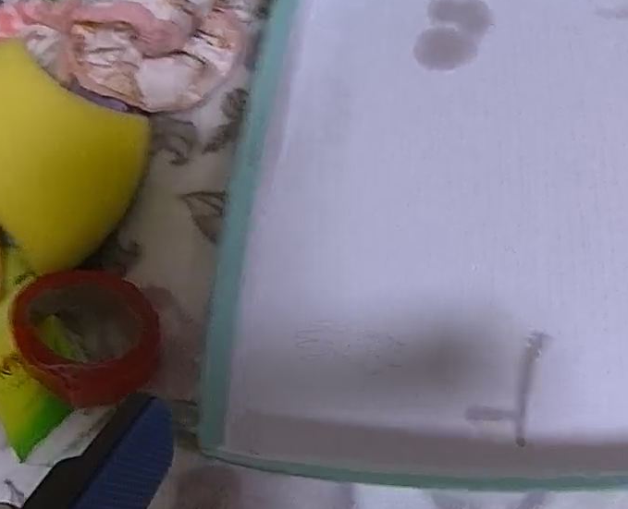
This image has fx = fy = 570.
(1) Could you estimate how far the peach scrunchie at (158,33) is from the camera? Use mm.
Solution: approx. 219 mm
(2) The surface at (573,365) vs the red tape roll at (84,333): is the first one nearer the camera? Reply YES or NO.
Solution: YES
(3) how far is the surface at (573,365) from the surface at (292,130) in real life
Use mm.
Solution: approx. 141 mm
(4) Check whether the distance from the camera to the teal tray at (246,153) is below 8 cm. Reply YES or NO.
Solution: NO
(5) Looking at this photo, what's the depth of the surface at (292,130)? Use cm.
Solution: approx. 22.9 cm
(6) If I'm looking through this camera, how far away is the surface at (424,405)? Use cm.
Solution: approx. 17.8 cm
